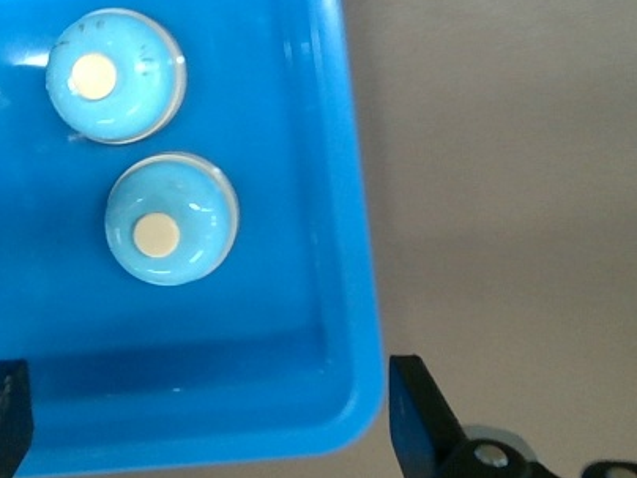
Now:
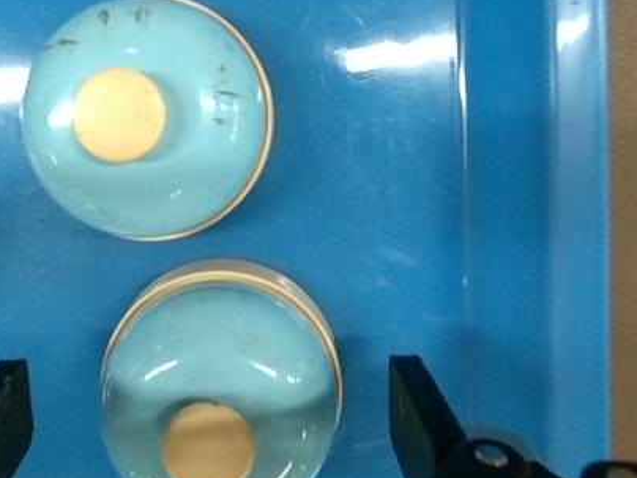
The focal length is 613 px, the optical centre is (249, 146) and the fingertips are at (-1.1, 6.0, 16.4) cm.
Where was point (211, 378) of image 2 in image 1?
[156, 202]
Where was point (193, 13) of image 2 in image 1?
[128, 19]
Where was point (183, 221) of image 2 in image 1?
[136, 128]
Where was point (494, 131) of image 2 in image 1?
[301, 62]
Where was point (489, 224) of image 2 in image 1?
[305, 113]
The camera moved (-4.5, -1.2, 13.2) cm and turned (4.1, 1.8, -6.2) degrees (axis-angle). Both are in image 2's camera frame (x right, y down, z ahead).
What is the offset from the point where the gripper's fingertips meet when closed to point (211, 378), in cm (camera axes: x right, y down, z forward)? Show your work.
In image 1: (156, 202)
Lens distortion: small
Without the rotation = (156, 202) rotated by (-4.1, -1.8, 6.2) degrees = (127, 235)
Shift in y = 235 - 378 = -143 px
Pixels from centre = 235 - 146 = 89 px
Depth = (focal length * move down - pixels from centre * move ahead) / shift = (613 * (-1.2) - 89 * 13.2) / (-143) = (-735.6 - 1174.8) / (-143) = -1910.4 / (-143) = 13.4 cm
Right of the camera = (x - centre x) * depth / focal length = (211 - 249) * 13.4 / 613 = -0.8 cm
Down from the camera = (y - centre y) * depth / focal length = (378 - 146) * 13.4 / 613 = 5.1 cm
Offset = (right, down, depth) - fingertips = (-0.8, 5.1, 13.4) - (-1.1, 6.0, 16.4) = (0.3, -0.9, -3.0) cm
Between the fingers? maybe
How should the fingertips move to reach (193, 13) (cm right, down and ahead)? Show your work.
In image 1: (128, 19)
Lens distortion: small
Without the rotation = (128, 19) rotated by (-4.1, -1.8, 6.2) degrees = (122, 50)
Shift in x = 122 - 193 = -71 px
Pixels from centre = 122 - 249 = -127 px
Depth = (focal length * move right - pixels from centre * move ahead) / shift = (613 * (-4.5) - (-127) * 13.2) / (-71) = (-2758.5 - (-1676.4)) / (-71) = -1082.1 / (-71) = 15.2 cm
Right of the camera = (x - centre x) * depth / focal length = (193 - 249) * 15.2 / 613 = -1.4 cm
Down from the camera = (y - centre y) * depth / focal length = (13 - 146) * 15.2 / 613 = -3.3 cm
Offset = (right, down, depth) - fingertips = (-1.4, -3.3, 15.2) - (-1.1, 6.0, 16.4) = (-0.3, -9.3, -1.2) cm
Between the fingers? no
